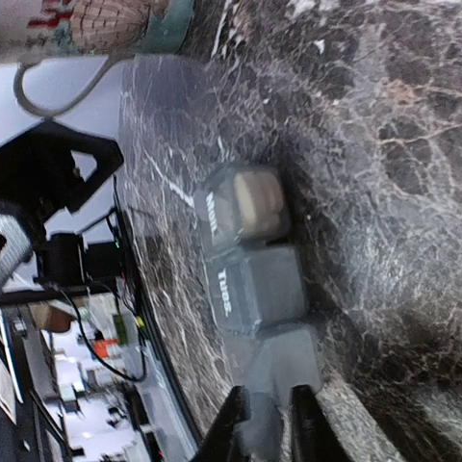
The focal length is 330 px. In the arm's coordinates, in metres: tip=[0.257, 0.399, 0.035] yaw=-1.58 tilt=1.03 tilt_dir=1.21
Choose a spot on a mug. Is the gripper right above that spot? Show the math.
Mug: pixel (25, 33)
Going straight down, the gripper lands at: (327, 376)
Offset right in the picture ≈ -0.135 m
Offset up in the picture ≈ 0.165 m
Picture right, in the arm's axes = (cos(yaw), sin(yaw)) = (cos(-1.58), sin(-1.58)) = (-0.009, -1.000)
Picture up, in the arm's axes = (-sin(yaw), cos(yaw)) = (1.000, -0.009)
Move = offset right × picture right + offset up × picture up = -0.135 × (-0.009, -1.000) + 0.165 × (1.000, -0.009) = (0.166, 0.134) m
New position = tip + move = (0.257, 0.399) + (0.166, 0.134) = (0.423, 0.533) m
Distance to move = √(0.166² + 0.134²) = 0.213 m
Lined up (within 0.02 m)? 0.213 ≥ 0.02, so no
